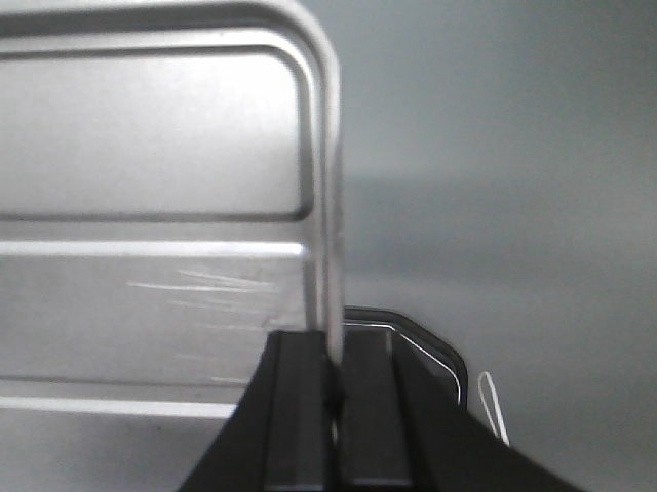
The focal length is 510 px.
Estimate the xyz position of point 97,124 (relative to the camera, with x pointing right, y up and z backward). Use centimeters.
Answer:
(-5.5, 2.5, -12.1)

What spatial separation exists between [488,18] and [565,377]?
68.6cm

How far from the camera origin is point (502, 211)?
956 millimetres

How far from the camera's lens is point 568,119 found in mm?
940

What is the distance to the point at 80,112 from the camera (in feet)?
0.40

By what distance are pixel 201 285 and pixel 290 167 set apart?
40 mm

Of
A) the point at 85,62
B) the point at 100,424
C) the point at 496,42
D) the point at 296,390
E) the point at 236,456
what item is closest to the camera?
the point at 236,456

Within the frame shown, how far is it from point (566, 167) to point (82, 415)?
96.7 cm

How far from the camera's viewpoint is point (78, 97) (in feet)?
0.39

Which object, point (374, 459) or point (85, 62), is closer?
point (374, 459)

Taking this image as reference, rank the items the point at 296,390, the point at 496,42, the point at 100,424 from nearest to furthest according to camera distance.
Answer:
the point at 296,390, the point at 100,424, the point at 496,42

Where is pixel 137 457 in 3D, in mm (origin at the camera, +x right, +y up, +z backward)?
(-55, -66, -146)

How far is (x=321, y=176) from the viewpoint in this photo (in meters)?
0.12

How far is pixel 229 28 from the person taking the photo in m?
0.11

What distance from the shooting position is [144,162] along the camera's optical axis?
122mm

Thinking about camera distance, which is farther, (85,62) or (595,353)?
(595,353)

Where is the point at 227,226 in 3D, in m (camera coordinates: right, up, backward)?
(-0.025, 0.001, -0.124)

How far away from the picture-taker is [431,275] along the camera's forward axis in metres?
0.98

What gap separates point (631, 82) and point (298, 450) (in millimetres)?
1065

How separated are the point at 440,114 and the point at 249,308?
88.0 cm

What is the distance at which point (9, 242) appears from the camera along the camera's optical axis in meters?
0.13

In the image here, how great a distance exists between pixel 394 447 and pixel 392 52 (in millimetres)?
943

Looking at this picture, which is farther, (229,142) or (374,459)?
(229,142)
